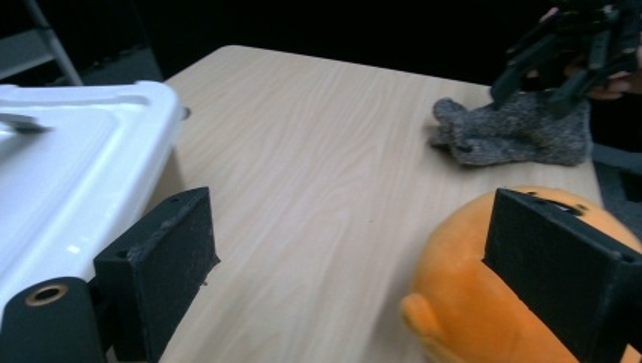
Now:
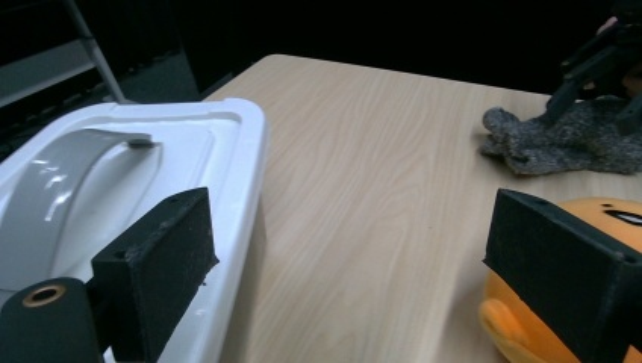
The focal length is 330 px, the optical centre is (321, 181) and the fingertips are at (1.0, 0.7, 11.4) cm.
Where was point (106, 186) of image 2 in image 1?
out of view
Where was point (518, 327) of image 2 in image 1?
[435, 323]
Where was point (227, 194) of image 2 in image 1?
[111, 182]
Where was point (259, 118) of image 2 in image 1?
[169, 102]
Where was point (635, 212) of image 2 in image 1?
[563, 202]
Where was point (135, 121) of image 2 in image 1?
[33, 105]
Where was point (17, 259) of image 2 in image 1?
out of view
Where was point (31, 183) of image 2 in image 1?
out of view
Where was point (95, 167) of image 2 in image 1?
out of view
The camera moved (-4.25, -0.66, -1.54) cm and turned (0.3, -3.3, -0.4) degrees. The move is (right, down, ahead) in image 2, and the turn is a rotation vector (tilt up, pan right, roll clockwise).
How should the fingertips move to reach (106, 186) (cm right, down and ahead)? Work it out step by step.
Same point in image 1: out of view, so can't triangulate
Depth by eye ≈ 19.0 cm
Right of the camera = (x - centre x) * depth / focal length = (106 - 321) * 19.0 / 330 = -12.4 cm
Down from the camera = (y - centre y) * depth / focal length = (186 - 181) * 19.0 / 330 = 0.3 cm
From the fingertips = (right, down, depth) - fingertips = (-12.4, 0.3, 19.0) - (1.0, 0.7, 11.4) = (-13.4, -0.4, 7.6) cm
Between the fingers? no
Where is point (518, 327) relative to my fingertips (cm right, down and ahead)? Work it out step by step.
Same point in image 1: (435, 323)
Lens distortion: small
Without the rotation = (435, 323) rotated by (-0.3, 3.3, 0.4) degrees = (456, 329)
Shift in x = 456 - 518 = -62 px
Pixels from centre = 456 - 321 = 135 px
Depth = (focal length * move right - pixels from centre * move ahead) / shift = (330 * (-4.25) - 135 * (-1.54)) / (-62) = (-1402.5 - (-207.9)) / (-62) = -1194.6 / (-62) = 19.3 cm
Right of the camera ≈ 11.7 cm
Down from the camera ≈ 8.6 cm
From the fingertips = (right, down, depth) - fingertips = (11.7, 8.6, 19.3) - (1.0, 0.7, 11.4) = (10.7, 7.9, 7.9) cm
Between the fingers? no
